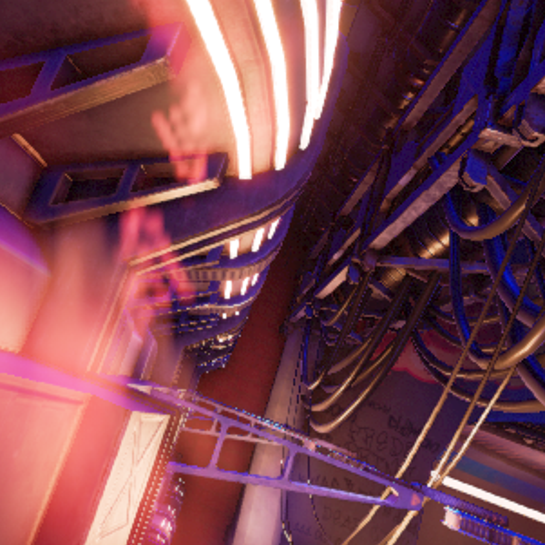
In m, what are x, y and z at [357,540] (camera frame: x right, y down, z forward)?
(2.34, 8.02, 19.84)

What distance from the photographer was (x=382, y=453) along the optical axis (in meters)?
20.4

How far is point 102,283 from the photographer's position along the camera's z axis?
7.74 feet

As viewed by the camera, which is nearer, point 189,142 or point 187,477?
point 189,142

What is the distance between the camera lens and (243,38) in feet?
5.20

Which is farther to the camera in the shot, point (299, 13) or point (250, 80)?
point (250, 80)

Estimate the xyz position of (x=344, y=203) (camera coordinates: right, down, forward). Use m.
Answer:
(1.63, -1.74, 14.32)

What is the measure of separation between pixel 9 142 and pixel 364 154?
12994 mm

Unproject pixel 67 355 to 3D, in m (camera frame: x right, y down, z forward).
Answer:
(-0.83, 0.33, 2.29)

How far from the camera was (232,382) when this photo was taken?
878 inches

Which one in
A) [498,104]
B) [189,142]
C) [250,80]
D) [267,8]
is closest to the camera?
[267,8]

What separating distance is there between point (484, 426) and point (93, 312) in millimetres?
31699

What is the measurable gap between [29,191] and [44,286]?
1.31ft

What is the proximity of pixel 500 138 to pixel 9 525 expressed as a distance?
4.99 m

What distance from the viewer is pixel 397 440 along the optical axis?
2053 cm

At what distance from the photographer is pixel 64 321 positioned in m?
2.31

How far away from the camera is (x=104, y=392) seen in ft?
6.65

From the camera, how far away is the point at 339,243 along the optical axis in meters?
13.7

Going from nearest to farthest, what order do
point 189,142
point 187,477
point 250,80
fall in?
point 250,80
point 189,142
point 187,477

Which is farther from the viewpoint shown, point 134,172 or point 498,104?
point 498,104

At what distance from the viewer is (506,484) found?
5744 centimetres

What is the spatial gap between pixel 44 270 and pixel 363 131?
11.9m

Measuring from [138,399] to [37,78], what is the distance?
1260 millimetres
